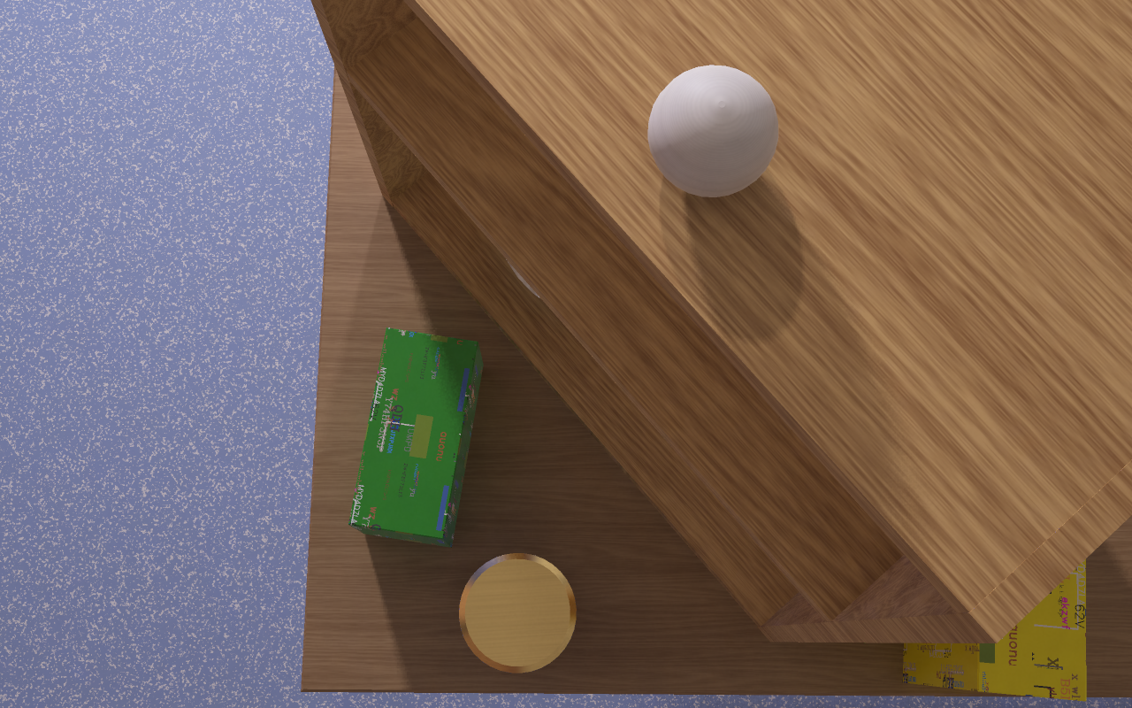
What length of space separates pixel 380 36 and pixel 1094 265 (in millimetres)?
423

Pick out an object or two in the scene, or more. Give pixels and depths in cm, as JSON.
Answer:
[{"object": "box", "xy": [417, 438], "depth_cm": 83.5}]

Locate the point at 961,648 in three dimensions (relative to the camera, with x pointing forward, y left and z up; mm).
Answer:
(758, -242, -180)

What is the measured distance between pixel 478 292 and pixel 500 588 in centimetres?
24.2

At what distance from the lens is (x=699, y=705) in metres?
1.477

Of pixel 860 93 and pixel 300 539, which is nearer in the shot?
pixel 860 93

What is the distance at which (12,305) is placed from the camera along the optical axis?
5.162ft

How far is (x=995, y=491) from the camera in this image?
45.2 cm

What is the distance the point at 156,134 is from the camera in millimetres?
1629

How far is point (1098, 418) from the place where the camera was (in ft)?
1.506

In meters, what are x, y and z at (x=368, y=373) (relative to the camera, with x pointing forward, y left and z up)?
(0.921, 0.147, -0.015)

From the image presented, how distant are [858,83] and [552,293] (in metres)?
0.251

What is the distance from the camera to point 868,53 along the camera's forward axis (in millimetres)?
491

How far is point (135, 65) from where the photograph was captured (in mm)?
1650

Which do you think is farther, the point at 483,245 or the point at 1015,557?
the point at 483,245

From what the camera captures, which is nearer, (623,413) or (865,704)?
(623,413)

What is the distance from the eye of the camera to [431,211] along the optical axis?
0.935 metres
